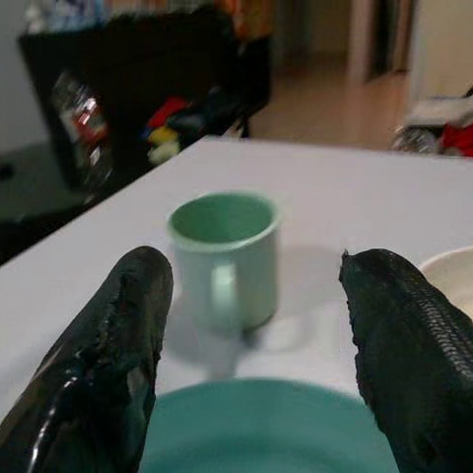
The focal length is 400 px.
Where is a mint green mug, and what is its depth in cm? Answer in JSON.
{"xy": [224, 232], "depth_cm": 30.8}
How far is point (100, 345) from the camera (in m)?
0.062
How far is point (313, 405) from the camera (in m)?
0.182
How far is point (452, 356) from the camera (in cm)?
6.0
